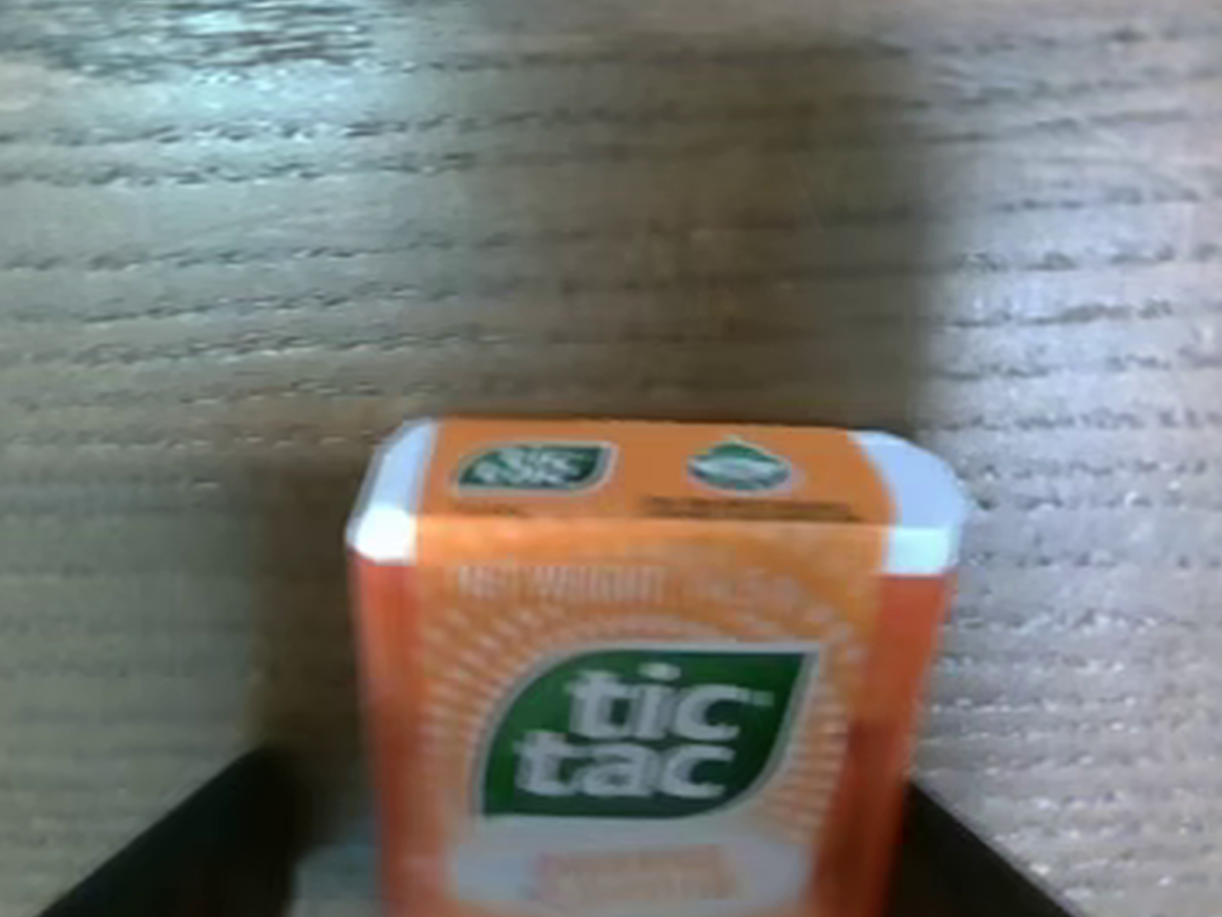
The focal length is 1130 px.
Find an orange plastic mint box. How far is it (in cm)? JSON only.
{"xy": [650, 588], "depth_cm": 6.7}
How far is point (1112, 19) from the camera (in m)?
0.07
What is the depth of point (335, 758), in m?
0.09
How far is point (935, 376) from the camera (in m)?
0.08
